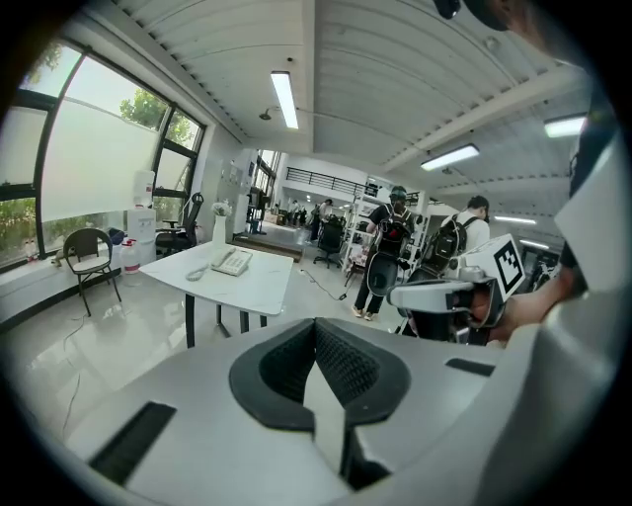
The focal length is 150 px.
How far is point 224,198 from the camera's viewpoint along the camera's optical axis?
2750mm

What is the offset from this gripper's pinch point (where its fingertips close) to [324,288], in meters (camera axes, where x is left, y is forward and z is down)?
(-0.151, 2.373, 0.602)

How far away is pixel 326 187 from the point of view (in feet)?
16.082

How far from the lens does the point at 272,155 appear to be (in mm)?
4726

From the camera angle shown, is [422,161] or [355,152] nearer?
[422,161]

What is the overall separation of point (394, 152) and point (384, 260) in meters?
2.715

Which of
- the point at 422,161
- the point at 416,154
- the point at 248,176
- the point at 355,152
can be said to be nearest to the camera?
the point at 416,154

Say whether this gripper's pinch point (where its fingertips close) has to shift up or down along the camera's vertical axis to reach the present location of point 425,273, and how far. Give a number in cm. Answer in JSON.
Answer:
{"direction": "down", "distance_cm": 14.6}

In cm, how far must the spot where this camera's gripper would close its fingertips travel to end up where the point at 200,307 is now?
175.1

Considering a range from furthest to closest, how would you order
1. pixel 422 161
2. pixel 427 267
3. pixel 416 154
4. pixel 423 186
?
pixel 423 186
pixel 422 161
pixel 416 154
pixel 427 267

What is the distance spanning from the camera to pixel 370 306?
1.804 meters

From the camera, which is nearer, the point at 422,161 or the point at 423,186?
the point at 422,161

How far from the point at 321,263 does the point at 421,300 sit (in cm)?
367.5

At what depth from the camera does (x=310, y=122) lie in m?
2.075

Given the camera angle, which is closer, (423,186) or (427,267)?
(427,267)

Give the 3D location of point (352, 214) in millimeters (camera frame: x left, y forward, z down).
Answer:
(-998, 3902, -938)

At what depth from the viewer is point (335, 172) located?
15.750 ft

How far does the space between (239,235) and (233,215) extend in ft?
1.999

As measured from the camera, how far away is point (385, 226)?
58.60 inches

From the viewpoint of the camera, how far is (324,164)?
15.546 feet

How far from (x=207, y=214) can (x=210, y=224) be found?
0.677 ft

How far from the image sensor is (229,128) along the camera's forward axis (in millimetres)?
2517

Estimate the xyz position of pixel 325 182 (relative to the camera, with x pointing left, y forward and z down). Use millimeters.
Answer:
(-356, 4871, -2322)

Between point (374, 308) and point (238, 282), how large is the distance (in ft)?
5.679

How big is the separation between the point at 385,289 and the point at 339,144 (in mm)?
3243

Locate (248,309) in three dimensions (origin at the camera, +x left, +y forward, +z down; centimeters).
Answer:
(23.9, 48.7, 21.6)

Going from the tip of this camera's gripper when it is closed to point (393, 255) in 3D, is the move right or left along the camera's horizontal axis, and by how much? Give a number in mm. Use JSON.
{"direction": "right", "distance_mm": 845}
